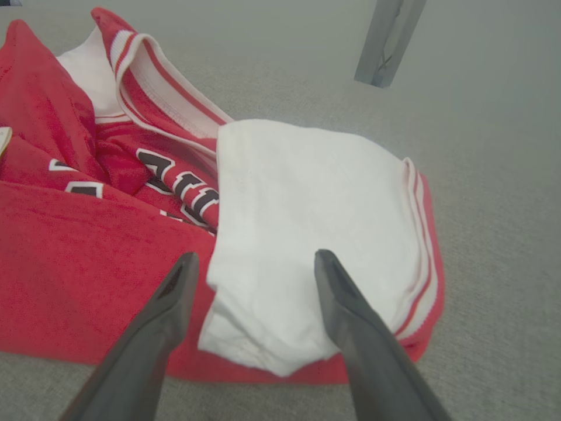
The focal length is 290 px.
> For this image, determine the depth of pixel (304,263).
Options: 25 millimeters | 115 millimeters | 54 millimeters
115 millimeters
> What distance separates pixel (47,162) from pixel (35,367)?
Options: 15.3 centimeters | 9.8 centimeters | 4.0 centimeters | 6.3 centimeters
9.8 centimeters
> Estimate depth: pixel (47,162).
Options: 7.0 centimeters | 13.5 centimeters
13.5 centimeters
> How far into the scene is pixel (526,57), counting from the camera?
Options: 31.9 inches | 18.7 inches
18.7 inches
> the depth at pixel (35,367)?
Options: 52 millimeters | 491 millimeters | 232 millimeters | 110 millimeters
110 millimeters
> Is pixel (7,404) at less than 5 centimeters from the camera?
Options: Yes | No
No
